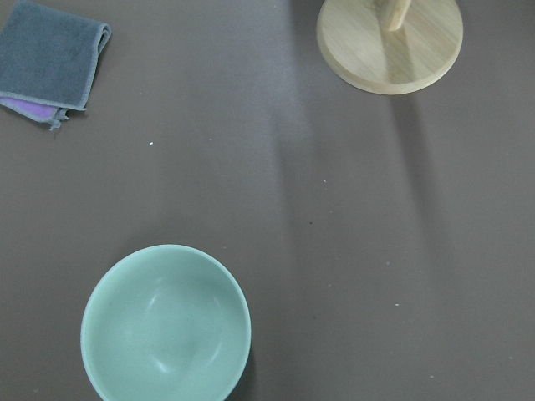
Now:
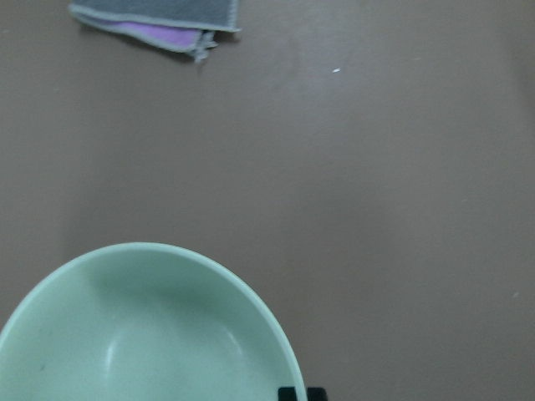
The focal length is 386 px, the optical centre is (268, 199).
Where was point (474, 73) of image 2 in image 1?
[249, 154]
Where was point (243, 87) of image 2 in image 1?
[84, 151]
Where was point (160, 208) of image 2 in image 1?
[7, 237]
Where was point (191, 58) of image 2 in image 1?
[49, 127]
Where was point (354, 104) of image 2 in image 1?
[161, 170]
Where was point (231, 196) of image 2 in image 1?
[60, 232]
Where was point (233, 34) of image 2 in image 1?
[83, 112]
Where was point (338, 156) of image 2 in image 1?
[142, 208]
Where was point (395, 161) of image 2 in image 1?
[182, 215]
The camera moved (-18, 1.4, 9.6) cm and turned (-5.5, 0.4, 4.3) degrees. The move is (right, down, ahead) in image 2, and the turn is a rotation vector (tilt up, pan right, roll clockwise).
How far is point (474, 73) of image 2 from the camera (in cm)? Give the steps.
Same point in image 1: (249, 154)
Lens distortion: small
Corrected for the turn = (249, 154) rotated by (5.5, -0.4, -4.3) degrees = (241, 118)
Shift in x = 241 - 474 = -233 px
Pixels from centre = 241 - 268 = -27 px
Depth = (focal length · move right - pixels from centre · move ahead) / shift = (386 · (-18) - (-27) · 9.6) / (-233) = (-6948 - (-259.2)) / (-233) = -6688.8 / (-233) = 28.7 cm
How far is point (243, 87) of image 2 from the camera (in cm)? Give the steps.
Same point in image 1: (84, 151)
Lens distortion: small
Corrected for the turn = (84, 151) rotated by (5.5, -0.4, -4.3) degrees = (73, 127)
Shift in x = 73 - 243 = -170 px
Pixels from centre = 73 - 268 = -195 px
Depth = (focal length · move right - pixels from centre · move ahead) / shift = (386 · (-18) - (-195) · 9.6) / (-170) = (-6948 - (-1872)) / (-170) = -5076 / (-170) = 29.9 cm
